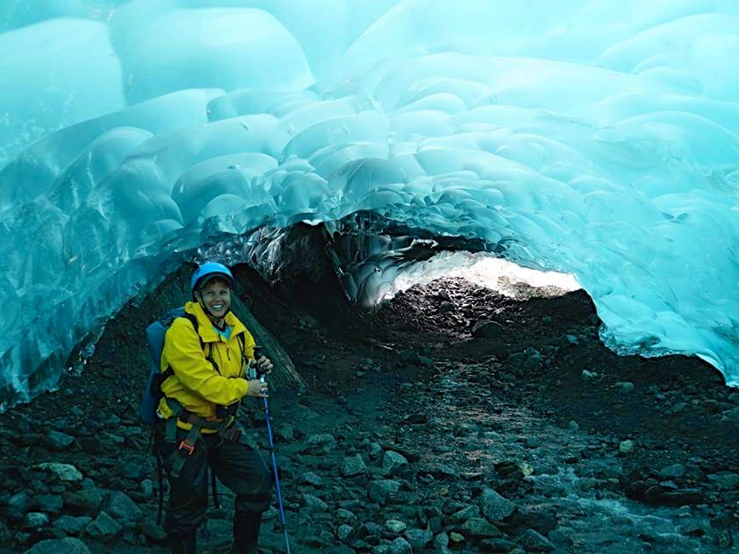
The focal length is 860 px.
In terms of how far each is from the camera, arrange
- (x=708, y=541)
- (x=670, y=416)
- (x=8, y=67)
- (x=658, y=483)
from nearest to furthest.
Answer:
(x=8, y=67) → (x=708, y=541) → (x=658, y=483) → (x=670, y=416)

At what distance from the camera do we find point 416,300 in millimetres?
15888

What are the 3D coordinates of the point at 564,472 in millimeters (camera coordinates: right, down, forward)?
(1754, 1758, 7775)

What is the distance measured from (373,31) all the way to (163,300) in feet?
16.6

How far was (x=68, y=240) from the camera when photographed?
203 inches

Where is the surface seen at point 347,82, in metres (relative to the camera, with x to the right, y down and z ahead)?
(-0.14, -1.28, 5.69)

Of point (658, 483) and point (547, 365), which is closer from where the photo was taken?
point (658, 483)

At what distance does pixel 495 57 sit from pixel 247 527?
3.39 metres

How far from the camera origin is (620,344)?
35.2ft

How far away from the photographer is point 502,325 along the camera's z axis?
1438 cm

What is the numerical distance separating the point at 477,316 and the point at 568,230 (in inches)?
372

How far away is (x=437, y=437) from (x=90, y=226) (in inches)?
191

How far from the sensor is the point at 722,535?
603 centimetres

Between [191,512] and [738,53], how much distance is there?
14.2ft

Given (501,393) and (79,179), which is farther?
(501,393)

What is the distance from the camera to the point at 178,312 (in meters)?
4.18

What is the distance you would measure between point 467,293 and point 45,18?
12.5 metres

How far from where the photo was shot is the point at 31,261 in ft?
16.6

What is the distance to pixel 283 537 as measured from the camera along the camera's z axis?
5.69 m

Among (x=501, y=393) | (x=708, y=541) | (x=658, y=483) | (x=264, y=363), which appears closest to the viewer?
(x=264, y=363)

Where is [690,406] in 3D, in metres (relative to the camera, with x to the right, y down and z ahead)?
(3.50, 1.41, 9.42)

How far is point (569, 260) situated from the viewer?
6.91m
